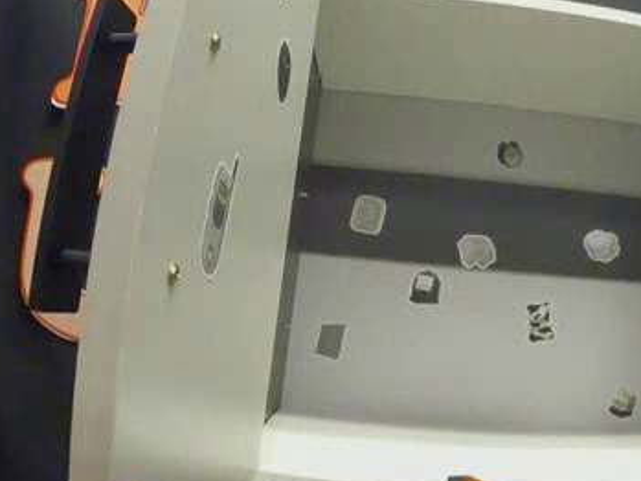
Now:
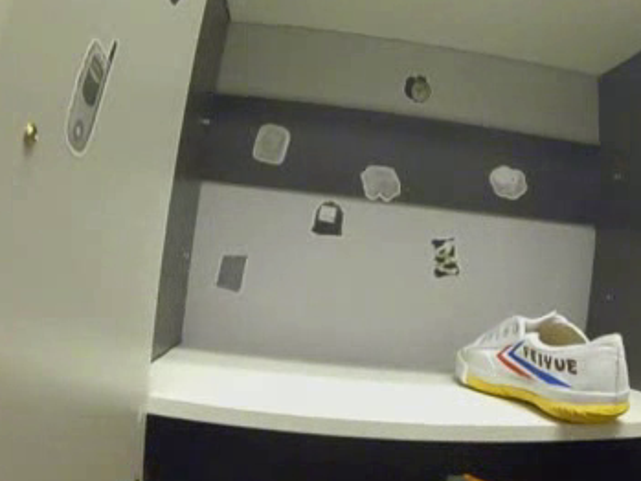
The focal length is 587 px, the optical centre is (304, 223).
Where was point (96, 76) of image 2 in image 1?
[222, 197]
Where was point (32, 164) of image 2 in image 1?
[174, 298]
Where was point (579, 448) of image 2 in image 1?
out of view
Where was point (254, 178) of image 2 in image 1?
[352, 249]
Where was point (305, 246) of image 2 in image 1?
[403, 315]
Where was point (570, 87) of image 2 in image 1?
out of view
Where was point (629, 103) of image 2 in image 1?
out of view
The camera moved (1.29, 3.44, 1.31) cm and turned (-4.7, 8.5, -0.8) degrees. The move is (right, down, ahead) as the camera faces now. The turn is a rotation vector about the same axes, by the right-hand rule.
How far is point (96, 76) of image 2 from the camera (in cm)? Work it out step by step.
Match in image 1: (222, 197)
Lens distortion: too large to triangulate
Depth by eye ≈ 21.5 cm
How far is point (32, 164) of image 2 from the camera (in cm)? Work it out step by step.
Match in image 1: (174, 298)
Lens distortion: too large to triangulate
Depth by eye ≈ 17.0 cm
